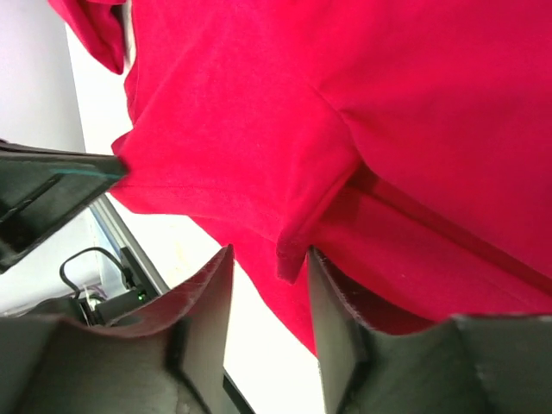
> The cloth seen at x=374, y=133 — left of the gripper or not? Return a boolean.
False
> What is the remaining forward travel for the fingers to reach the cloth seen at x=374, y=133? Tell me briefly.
1.5cm from the fingertips.
